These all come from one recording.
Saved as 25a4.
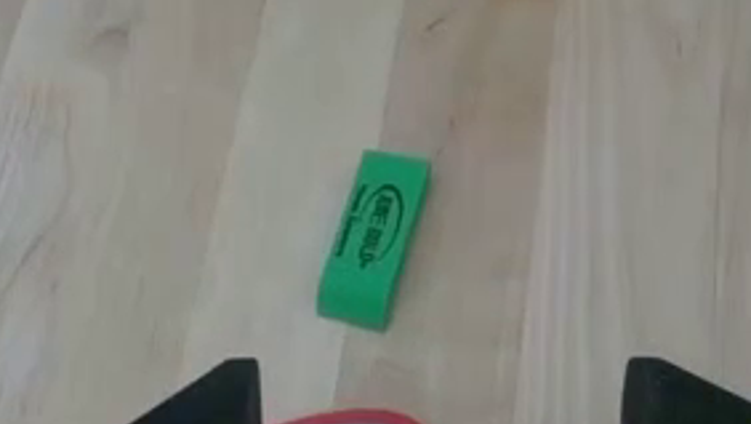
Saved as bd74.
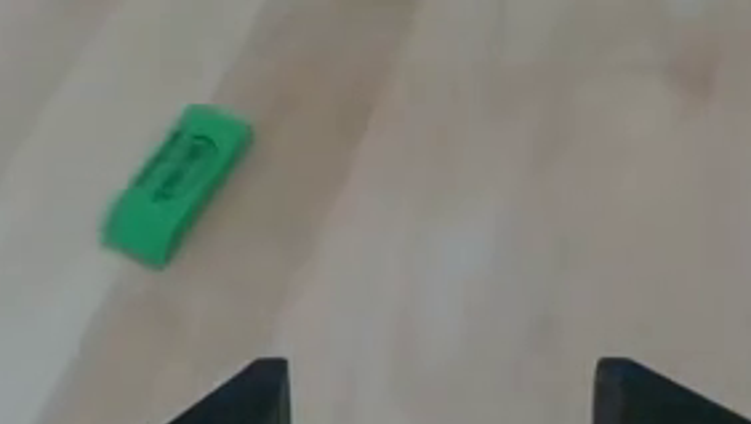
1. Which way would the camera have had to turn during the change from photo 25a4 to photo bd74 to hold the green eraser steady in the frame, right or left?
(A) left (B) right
A
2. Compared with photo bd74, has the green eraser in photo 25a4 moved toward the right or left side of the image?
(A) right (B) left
A
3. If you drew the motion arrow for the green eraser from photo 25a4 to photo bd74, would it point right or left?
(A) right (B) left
B
